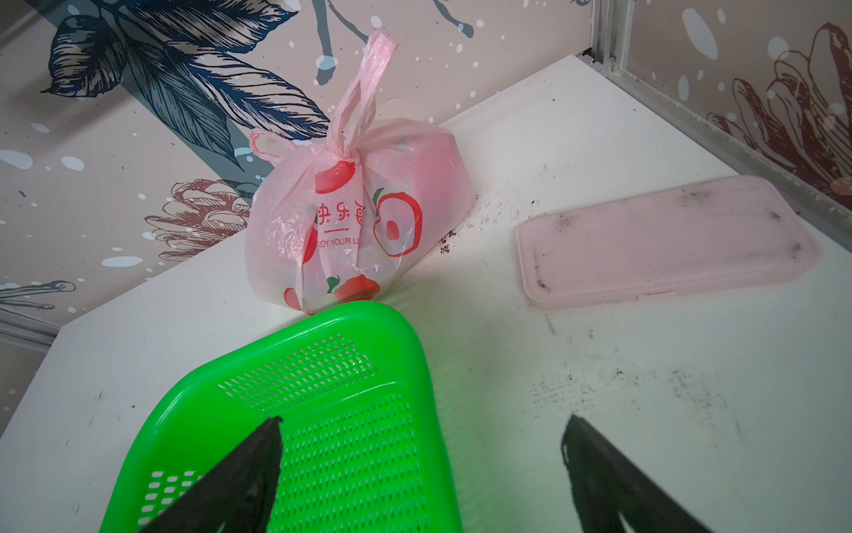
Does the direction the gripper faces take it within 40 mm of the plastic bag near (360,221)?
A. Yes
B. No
B.

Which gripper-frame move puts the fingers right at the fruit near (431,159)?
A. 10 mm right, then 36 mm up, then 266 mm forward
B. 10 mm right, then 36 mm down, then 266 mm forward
A.

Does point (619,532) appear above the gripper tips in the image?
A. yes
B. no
B.

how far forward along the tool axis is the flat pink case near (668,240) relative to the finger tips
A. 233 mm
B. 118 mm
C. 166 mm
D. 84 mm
C.

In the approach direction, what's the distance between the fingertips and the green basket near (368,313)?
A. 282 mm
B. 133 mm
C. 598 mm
B.

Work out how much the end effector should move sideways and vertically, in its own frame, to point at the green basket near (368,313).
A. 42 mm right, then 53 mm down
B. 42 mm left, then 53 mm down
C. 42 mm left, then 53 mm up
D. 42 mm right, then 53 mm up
B.

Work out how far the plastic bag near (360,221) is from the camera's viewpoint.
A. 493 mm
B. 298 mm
B.

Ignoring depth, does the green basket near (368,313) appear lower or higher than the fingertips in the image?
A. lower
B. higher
B.

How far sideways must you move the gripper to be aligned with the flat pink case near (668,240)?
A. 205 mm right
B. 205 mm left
A.

